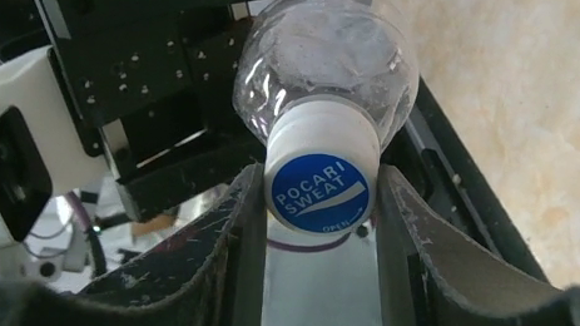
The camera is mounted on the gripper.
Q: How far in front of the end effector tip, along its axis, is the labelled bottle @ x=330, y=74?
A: 31 mm
